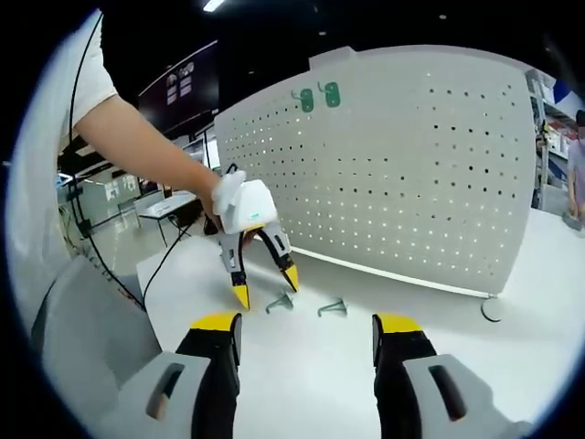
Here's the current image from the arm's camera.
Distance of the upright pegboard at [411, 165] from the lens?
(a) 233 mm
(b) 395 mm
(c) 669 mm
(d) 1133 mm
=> a
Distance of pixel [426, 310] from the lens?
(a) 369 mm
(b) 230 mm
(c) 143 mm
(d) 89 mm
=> b
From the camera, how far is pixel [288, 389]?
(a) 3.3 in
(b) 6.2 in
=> b
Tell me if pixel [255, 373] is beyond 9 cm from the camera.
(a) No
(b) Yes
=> b
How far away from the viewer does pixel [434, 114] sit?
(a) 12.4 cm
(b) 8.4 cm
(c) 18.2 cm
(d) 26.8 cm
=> c
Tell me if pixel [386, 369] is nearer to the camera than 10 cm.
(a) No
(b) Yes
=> b
